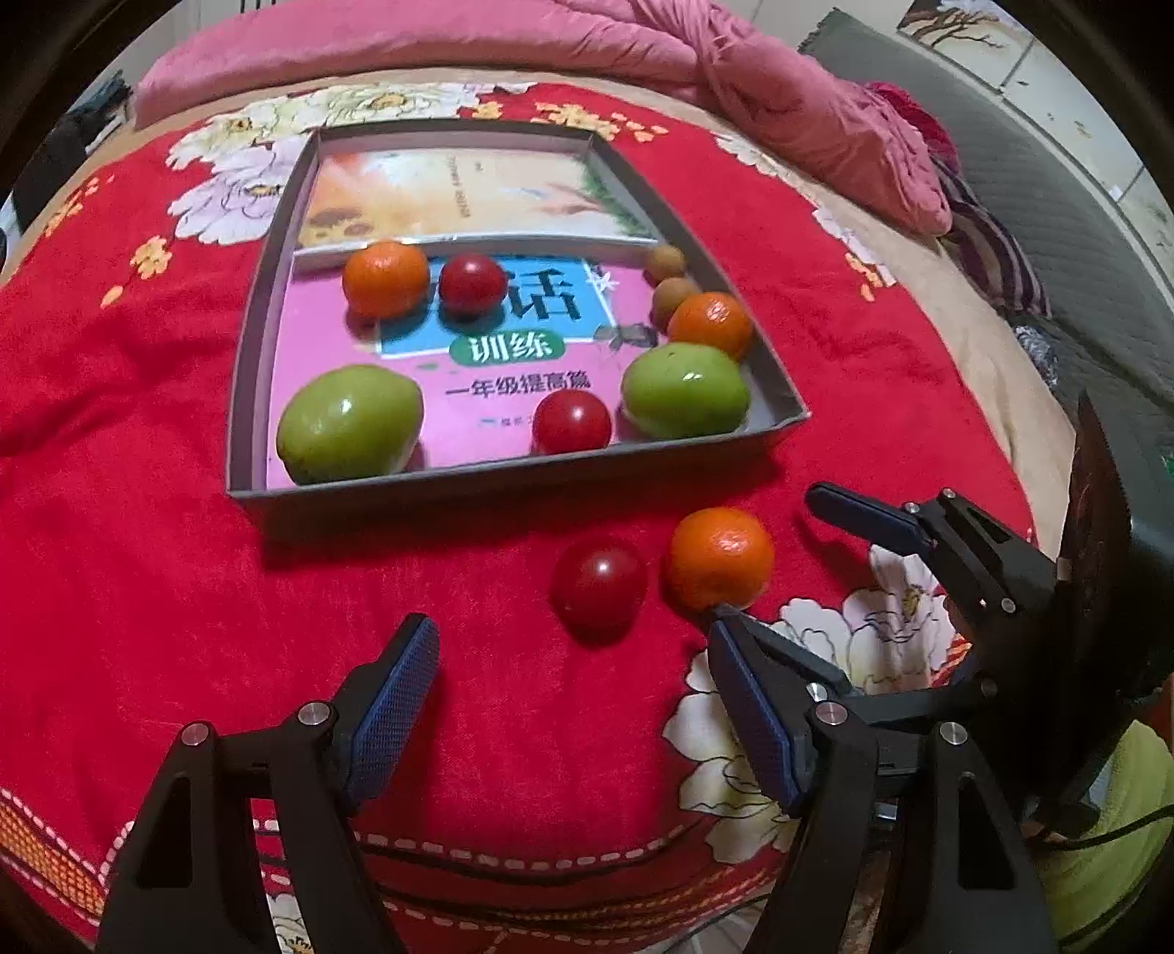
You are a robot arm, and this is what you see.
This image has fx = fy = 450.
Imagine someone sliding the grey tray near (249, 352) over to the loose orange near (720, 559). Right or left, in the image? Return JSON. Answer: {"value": "right"}
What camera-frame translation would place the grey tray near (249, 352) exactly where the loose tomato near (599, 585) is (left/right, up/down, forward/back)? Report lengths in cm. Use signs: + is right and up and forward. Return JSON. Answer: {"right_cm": 12.9, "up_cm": -8.2, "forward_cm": 1.4}
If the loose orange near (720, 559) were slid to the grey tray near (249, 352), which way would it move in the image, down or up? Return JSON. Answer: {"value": "up"}
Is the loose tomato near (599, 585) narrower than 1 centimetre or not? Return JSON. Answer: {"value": false}
